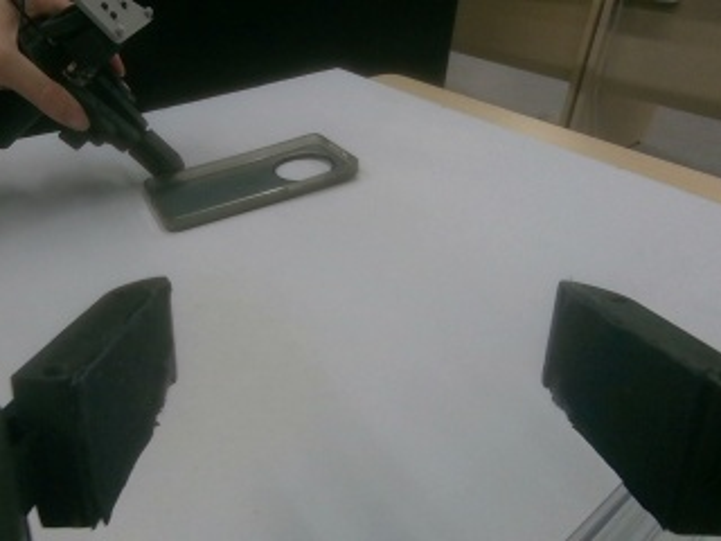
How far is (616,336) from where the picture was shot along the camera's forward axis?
0.083m

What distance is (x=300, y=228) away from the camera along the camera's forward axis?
0.349 m

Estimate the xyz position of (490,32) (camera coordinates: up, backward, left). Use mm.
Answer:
(879, -1856, -474)

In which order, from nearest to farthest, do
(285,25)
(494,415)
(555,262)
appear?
(494,415)
(555,262)
(285,25)

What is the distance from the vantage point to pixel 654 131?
2.133 meters

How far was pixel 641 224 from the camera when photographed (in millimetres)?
362

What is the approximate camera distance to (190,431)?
21.4cm

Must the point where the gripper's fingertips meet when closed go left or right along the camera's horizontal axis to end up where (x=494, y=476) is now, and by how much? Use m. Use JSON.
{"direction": "right", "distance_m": 0.056}

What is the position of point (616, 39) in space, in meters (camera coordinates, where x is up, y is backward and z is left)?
(0.702, -1.557, -0.771)

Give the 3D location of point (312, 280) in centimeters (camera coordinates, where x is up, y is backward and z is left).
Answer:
(-0.6, -30.2, 3.1)

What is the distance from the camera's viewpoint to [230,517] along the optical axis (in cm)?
18.5

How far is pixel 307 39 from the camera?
1146 millimetres

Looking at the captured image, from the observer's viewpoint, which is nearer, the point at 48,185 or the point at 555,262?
the point at 555,262

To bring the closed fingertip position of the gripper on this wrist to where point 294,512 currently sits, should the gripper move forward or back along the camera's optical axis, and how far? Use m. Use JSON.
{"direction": "forward", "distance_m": 0.075}

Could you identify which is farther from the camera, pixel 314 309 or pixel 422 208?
pixel 422 208

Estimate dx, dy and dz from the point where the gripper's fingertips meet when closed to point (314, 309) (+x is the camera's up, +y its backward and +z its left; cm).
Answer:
(-1.6, -16.8, 2.5)

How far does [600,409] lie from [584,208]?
32.3 centimetres

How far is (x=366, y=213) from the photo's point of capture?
0.367 meters

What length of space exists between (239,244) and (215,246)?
1.7 cm

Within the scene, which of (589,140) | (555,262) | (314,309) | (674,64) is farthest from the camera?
(674,64)

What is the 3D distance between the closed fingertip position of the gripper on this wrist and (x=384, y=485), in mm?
118

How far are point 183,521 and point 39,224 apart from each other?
27.0 centimetres

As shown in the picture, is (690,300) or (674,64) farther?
(674,64)

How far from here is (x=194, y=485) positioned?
194 millimetres

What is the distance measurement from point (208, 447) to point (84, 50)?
0.938 ft

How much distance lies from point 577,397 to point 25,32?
38.6 centimetres

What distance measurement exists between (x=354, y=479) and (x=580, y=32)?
178.8cm
